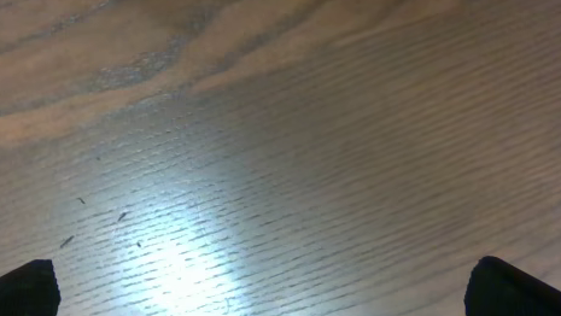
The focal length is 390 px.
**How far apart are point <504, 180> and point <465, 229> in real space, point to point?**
1.4 inches

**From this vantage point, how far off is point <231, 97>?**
7.7 inches

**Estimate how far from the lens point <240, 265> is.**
8.7 inches

